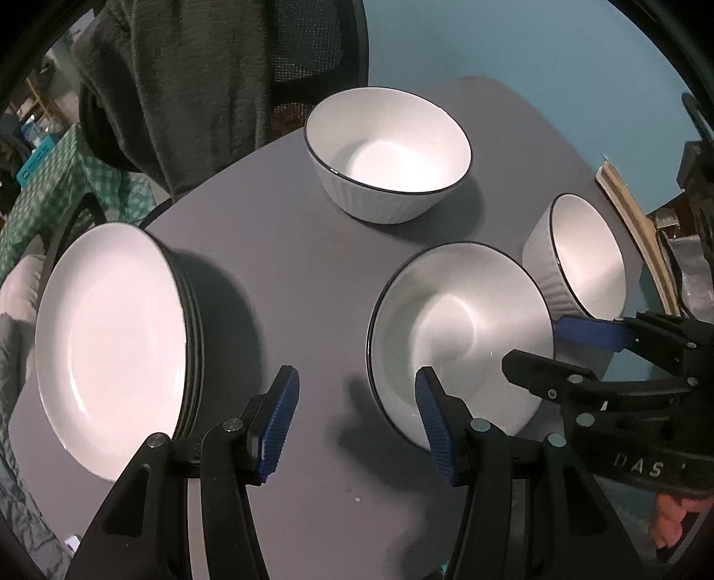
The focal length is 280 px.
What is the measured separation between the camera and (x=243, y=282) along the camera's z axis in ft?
0.580

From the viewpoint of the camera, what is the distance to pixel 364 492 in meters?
0.153

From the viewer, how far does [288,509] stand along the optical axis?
14.4 centimetres

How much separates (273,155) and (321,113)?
6.8 cm

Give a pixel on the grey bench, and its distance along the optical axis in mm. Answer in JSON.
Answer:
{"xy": [286, 214], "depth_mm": 191}

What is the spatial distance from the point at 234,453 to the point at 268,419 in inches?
0.66

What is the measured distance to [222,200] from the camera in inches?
7.45

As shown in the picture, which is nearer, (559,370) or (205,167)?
(559,370)

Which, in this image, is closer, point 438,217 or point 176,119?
point 438,217

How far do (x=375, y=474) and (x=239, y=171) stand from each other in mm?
253

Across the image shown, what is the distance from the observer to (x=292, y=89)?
27.7 centimetres

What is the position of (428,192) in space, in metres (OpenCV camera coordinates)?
(0.040, -0.059, 0.138)

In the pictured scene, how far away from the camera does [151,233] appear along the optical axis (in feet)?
0.580

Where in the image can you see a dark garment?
[179,89]

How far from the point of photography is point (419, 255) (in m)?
0.130

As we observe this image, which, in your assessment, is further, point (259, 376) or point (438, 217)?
point (438, 217)

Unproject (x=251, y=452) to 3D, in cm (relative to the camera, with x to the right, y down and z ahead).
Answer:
(-3.0, 4.4, 6.7)

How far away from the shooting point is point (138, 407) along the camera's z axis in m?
0.136

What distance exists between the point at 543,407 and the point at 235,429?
0.737 feet

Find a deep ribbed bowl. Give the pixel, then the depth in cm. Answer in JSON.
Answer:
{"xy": [388, 152], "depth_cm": 20.3}
